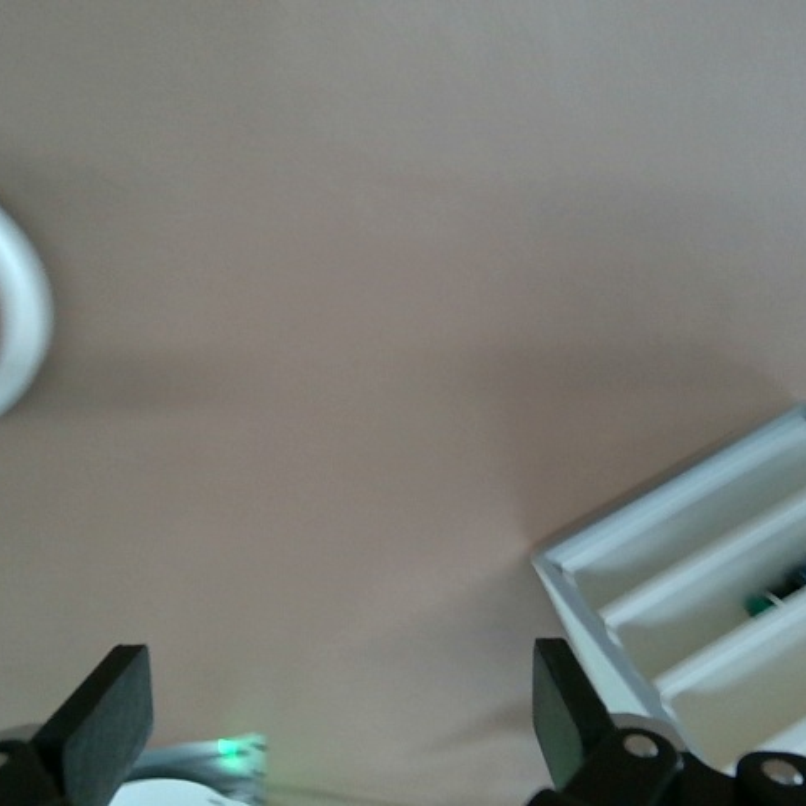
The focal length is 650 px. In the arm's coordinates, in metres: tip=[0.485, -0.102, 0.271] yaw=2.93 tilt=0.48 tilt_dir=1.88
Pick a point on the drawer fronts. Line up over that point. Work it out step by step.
Drawer fronts: pixel (751, 580)
Spot straight below the gripper: (254, 299)
Gap right in the image ≈ 0.331 m
Gap up in the image ≈ -0.211 m
Image right, in the arm's axes = (cos(yaw), sin(yaw)) = (cos(2.93), sin(2.93)) = (-0.978, 0.210)
Image up, in the arm's axes = (-sin(yaw), cos(yaw)) = (-0.210, -0.978)
Move = gap right × image right + gap up × image up = 0.331 × (-0.978, 0.210) + (-0.211) × (-0.210, -0.978) = (-0.279, 0.276) m
Goal = tip + move = (0.485, -0.102) + (-0.279, 0.276) = (0.206, 0.174) m
Distance to move = √((-0.279)² + 0.276²) = 0.392 m
Lined up to begin with (within 0.02 m)? 0.392 ≥ 0.02, so no
